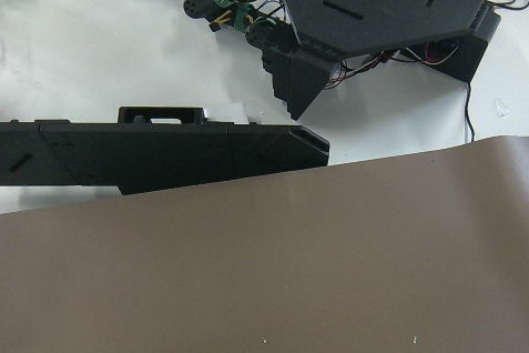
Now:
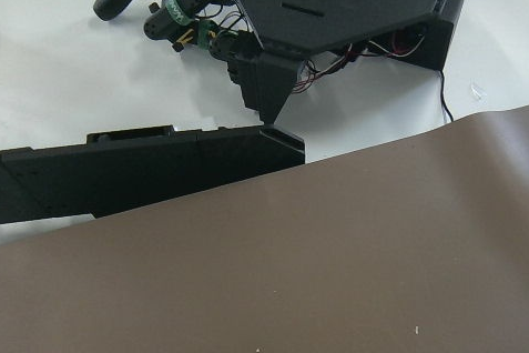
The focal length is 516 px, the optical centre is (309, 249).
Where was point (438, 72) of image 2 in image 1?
[466, 84]
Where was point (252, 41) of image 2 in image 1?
[289, 34]
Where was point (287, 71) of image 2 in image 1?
[321, 71]
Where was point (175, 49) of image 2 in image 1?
[212, 28]
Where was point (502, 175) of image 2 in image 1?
[515, 200]
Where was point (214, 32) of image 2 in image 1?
[252, 17]
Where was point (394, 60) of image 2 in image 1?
[424, 66]
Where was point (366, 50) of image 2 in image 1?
[398, 53]
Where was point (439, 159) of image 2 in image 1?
[457, 177]
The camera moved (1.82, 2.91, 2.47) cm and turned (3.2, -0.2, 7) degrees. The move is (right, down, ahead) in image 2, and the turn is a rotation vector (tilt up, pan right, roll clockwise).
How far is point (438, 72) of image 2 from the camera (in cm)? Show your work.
Match in image 1: (466, 84)
Lens distortion: small
Without the rotation = (466, 84) rotated by (-3.2, 0.2, -7) degrees = (446, 97)
Parallax in y = 97 - 72 = 25 px
Pixels from centre = 97 - 249 = -152 px
Depth = (focal length * move down - pixels from centre * move ahead) / parallax = (516 * 2.91 - (-152) * 2.47) / 25 = (1501.56 - (-375.44)) / 25 = 1877 / 25 = 75.1 cm
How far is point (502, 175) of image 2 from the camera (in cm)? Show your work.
Match in image 1: (515, 200)
Lens distortion: small
Without the rotation = (515, 200) rotated by (-3.2, 0.2, -7) degrees = (510, 204)
Parallax in y = 204 - 175 = 29 px
Pixels from centre = 204 - 249 = -45 px
Depth = (focal length * move down - pixels from centre * move ahead) / parallax = (516 * 2.91 - (-45) * 2.47) / 29 = (1501.56 - (-111.15)) / 29 = 1612.71 / 29 = 55.6 cm
